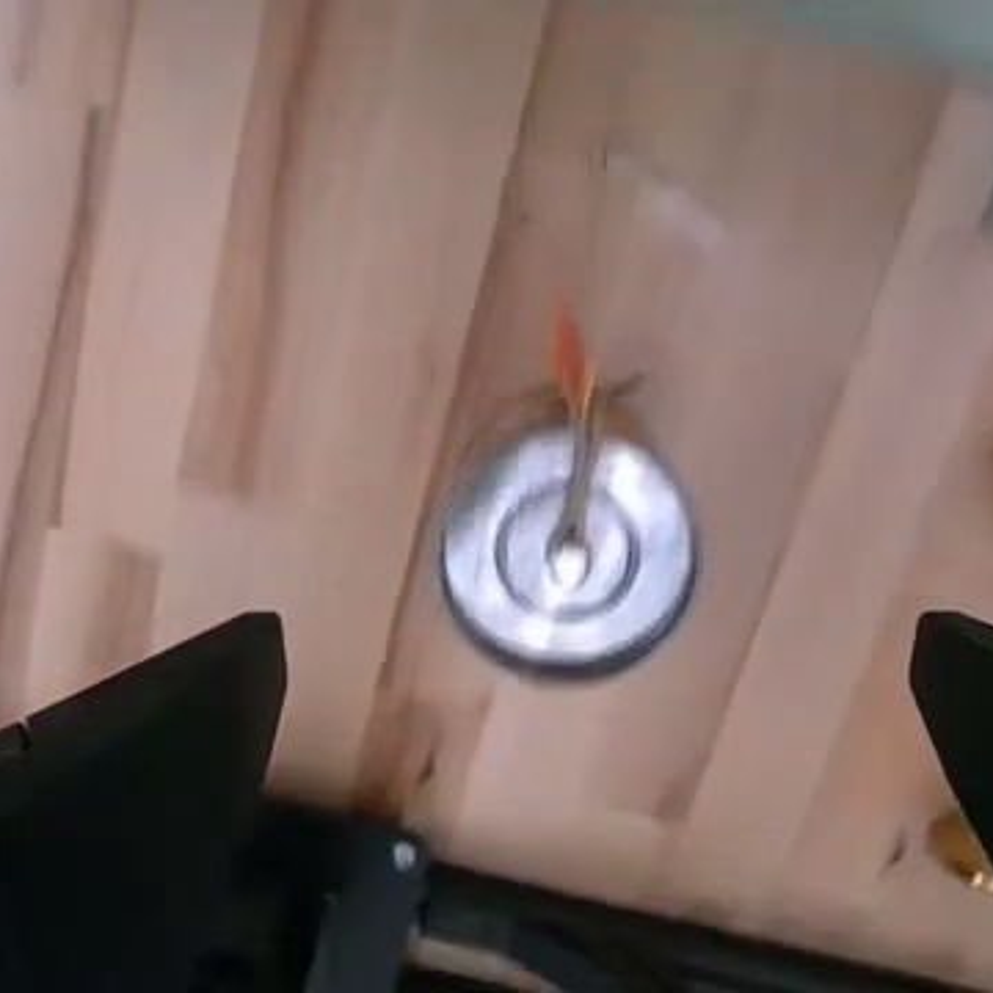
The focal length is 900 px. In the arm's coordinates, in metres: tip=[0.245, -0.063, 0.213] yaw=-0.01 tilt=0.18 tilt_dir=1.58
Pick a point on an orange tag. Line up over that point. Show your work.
Orange tag: at (577, 370)
Going straight down, the gripper lands at: (559, 455)
Error right in the picture ≈ 0.007 m
Error up in the picture ≈ 0.030 m
Picture right, in the arm's axes = (cos(yaw), sin(yaw)) = (cos(-0.01), sin(-0.01)) = (1.000, -0.010)
Picture up, in the arm's axes = (-sin(yaw), cos(yaw)) = (0.010, 1.000)
Move = error right * picture right + error up * picture up = 0.007 * (1.000, -0.010) + 0.030 * (0.010, 1.000) = (0.007, 0.030) m
Target = tip + move = (0.245, -0.063) + (0.007, 0.030) = (0.252, -0.033) m
Distance to move = sqrt(0.007^2 + 0.030^2) = 0.031 m
Lined up before moving (within 0.02 m)? 0.031 >= 0.02, so no
